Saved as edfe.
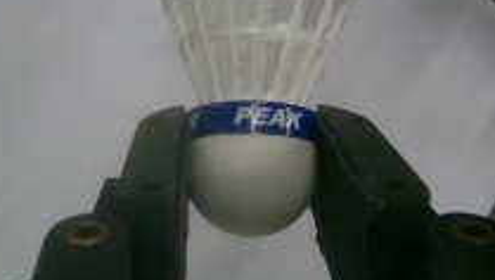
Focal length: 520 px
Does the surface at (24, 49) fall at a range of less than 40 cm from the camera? Yes
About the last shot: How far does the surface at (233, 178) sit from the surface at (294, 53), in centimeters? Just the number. 2.4
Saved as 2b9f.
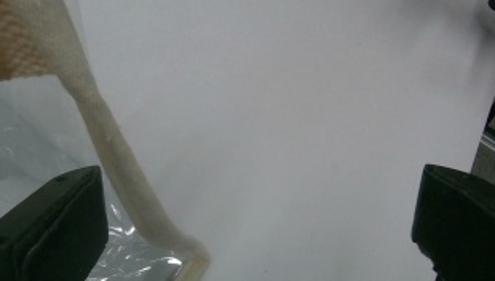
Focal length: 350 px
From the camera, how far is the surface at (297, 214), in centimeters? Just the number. 23.9
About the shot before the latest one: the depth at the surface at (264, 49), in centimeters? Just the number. 8.9
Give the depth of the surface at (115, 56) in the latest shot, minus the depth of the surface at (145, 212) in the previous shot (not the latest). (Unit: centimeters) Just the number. 18.9
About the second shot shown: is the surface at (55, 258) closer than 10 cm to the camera Yes
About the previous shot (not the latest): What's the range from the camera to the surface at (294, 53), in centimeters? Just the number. 9.0
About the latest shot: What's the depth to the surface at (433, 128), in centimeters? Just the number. 32.0
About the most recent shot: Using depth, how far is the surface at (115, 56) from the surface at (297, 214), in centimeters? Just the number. 17.8
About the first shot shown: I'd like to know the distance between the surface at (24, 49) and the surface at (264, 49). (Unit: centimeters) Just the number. 24.3
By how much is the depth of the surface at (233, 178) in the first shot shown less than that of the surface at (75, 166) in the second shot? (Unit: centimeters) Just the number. 12.3
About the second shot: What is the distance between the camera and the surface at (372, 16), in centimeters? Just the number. 37.5
